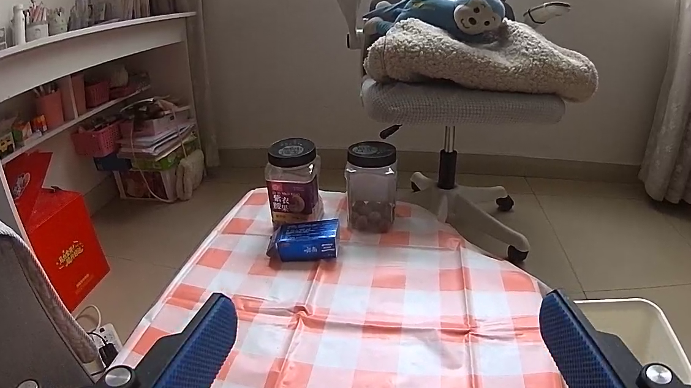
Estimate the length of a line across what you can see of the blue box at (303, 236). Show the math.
Physical size ≈ 7.0 cm
Edges: (302, 222), (306, 261)
Size in pixels = √((306 − 302)² + (261 − 222)²) = 39 px
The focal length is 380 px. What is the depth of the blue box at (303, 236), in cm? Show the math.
Distance from the camera = focal length × physical size / size in pixels = 380 × 7.0 / 39 = 68.2 cm
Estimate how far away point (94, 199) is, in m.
1.29
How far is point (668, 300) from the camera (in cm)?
87.4
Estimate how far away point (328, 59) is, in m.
1.46
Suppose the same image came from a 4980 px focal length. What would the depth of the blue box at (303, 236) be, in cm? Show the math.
Distance from the camera = focal length × physical size / size in pixels = 4980 × 7.0 / 39 = 893.8 cm
